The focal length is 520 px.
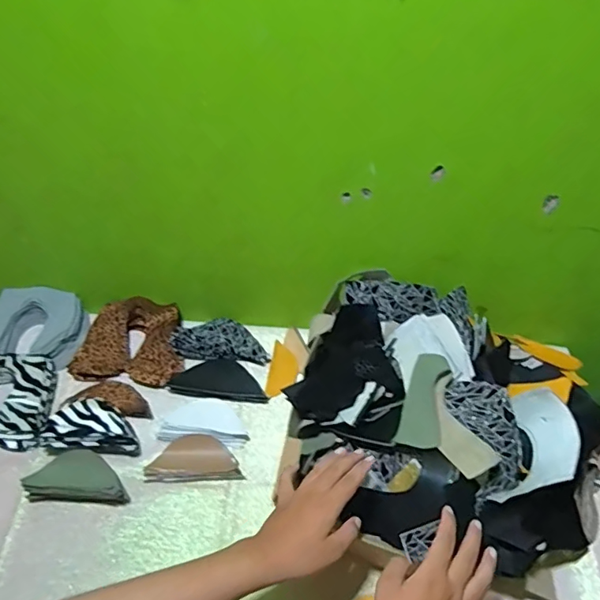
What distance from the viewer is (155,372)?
763 mm

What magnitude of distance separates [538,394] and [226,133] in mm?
491

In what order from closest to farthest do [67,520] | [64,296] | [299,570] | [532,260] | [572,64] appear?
[299,570]
[572,64]
[67,520]
[532,260]
[64,296]

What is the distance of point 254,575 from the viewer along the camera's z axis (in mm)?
444

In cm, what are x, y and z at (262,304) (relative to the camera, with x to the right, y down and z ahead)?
(-5.8, 0.8, 80.9)

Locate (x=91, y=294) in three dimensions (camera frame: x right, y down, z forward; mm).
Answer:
(-339, -7, 844)

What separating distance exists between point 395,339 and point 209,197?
0.318m

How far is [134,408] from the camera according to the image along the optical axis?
28.85 inches

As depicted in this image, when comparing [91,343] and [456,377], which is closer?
[456,377]

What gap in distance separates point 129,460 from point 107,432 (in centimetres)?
5.6

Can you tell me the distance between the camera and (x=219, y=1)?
0.526 metres

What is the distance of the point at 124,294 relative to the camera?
0.842 meters

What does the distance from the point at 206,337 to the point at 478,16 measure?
1.785 feet

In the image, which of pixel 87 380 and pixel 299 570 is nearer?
pixel 299 570

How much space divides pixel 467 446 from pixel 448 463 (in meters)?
0.030

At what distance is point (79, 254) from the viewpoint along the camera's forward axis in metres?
0.799

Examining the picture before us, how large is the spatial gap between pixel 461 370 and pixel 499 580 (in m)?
0.237

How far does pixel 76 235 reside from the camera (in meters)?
0.774

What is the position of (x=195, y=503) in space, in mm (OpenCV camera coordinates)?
(-134, 260, 649)

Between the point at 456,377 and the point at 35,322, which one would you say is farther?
the point at 35,322

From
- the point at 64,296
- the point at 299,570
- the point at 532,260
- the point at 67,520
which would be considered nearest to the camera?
the point at 299,570

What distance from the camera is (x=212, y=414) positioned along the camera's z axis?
72.8 cm

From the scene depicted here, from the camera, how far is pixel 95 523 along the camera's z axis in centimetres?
62.8
